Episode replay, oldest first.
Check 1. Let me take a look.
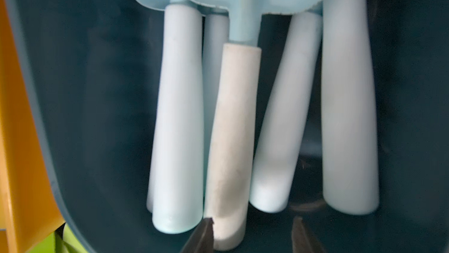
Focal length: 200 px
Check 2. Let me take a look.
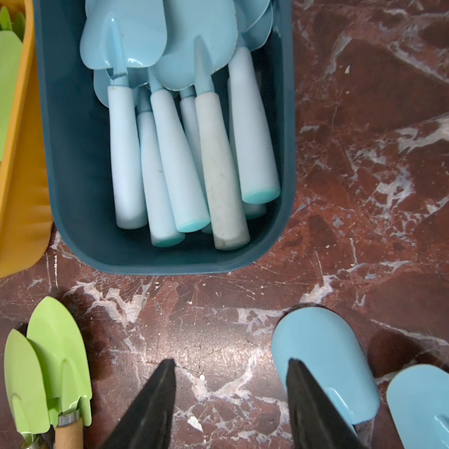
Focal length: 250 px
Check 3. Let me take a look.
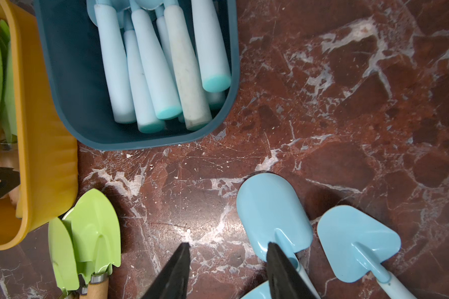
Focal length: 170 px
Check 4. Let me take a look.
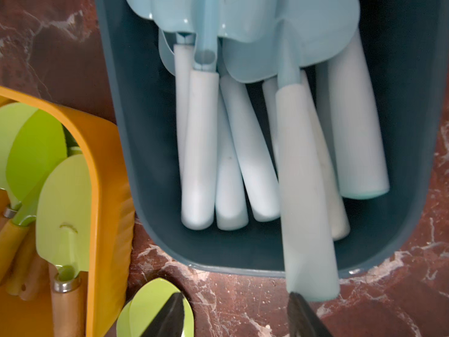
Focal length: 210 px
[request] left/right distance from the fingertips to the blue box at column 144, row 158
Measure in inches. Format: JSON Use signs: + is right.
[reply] {"right_in": -2.6}
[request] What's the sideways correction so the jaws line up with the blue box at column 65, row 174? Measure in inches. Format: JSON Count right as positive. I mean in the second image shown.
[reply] {"right_in": -4.8}
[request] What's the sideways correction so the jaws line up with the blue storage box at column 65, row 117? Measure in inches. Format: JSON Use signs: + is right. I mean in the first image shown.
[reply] {"right_in": -3.6}
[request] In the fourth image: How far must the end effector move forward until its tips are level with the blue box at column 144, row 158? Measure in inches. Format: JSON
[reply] {"estimate_in": 2.9}
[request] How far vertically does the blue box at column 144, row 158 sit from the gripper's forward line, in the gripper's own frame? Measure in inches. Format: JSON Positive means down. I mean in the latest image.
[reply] {"down_in": -1.5}
